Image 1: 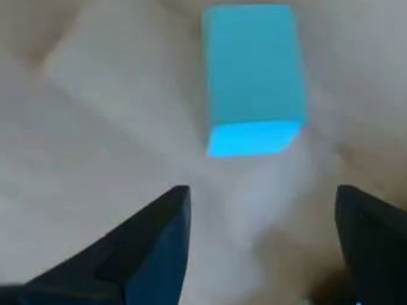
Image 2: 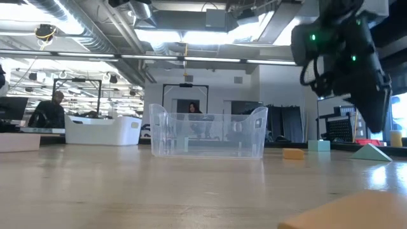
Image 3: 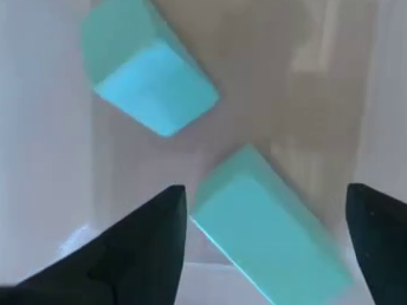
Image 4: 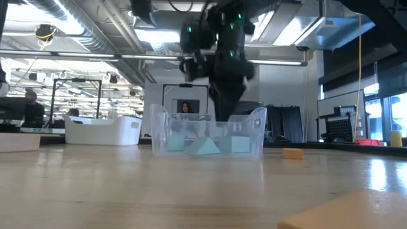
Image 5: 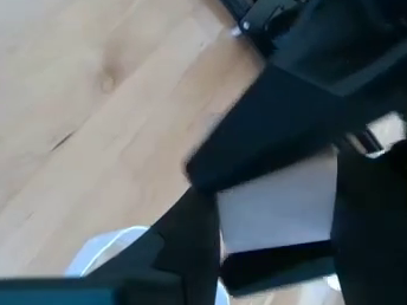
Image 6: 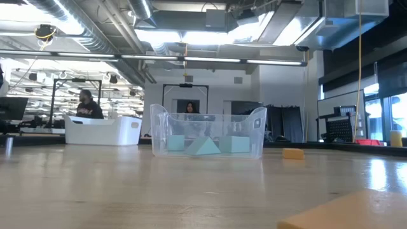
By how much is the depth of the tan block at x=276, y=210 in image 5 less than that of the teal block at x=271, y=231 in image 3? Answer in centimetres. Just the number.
3.9

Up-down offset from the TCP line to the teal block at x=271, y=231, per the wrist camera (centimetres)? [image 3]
2.3 down

